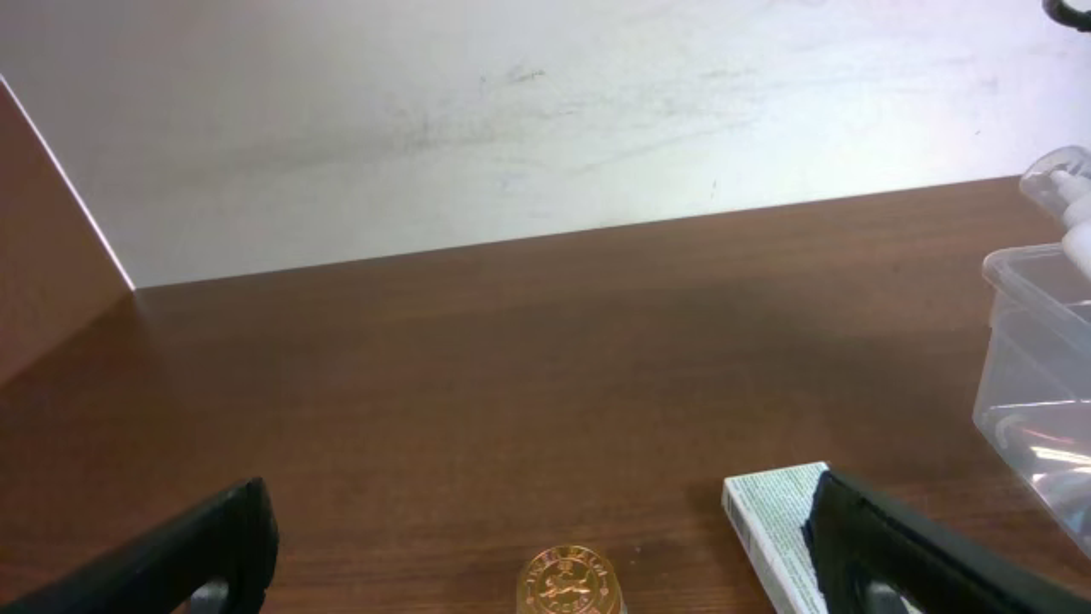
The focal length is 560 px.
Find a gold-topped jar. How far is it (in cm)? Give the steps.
Pixel: (570, 585)
Endpoints: (519, 579), (616, 579)
Span in the image = 616 - 519 = 97 px
Real span ≈ 3.6 cm
Depth = focal length * real span / span in the image = 560 * 3.6 / 97 = 20.8 cm
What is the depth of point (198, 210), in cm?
61.8
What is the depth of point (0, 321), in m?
0.52
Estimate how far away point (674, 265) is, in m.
0.52
